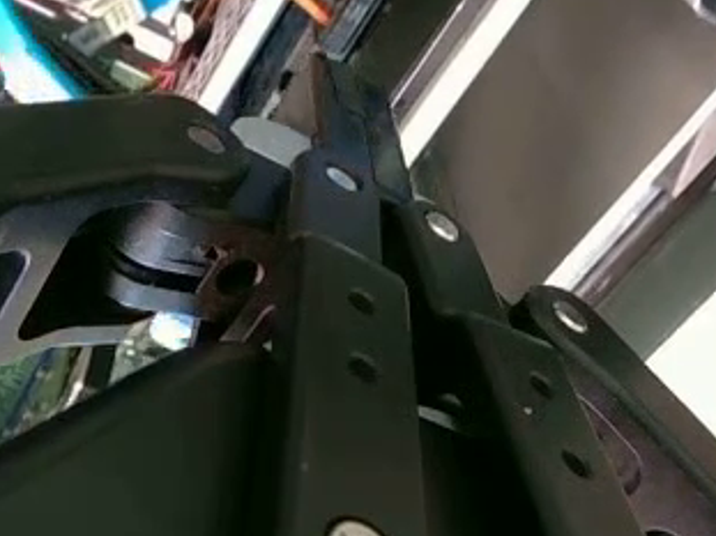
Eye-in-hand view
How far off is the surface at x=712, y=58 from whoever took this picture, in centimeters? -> That's 19.6 centimeters.
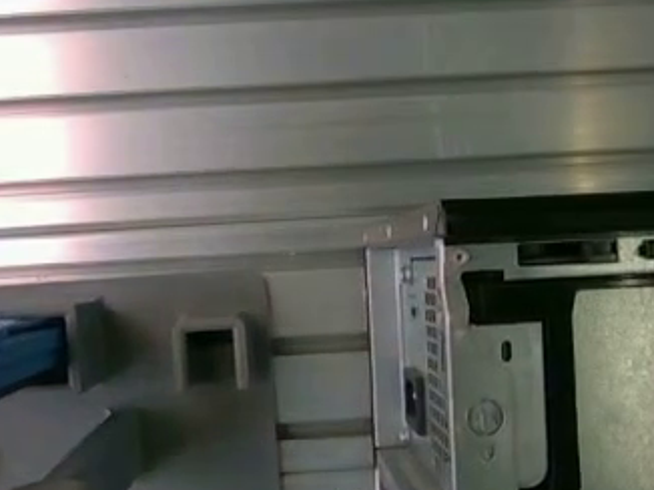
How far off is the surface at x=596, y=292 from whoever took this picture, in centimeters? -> That's 21.6 centimeters.
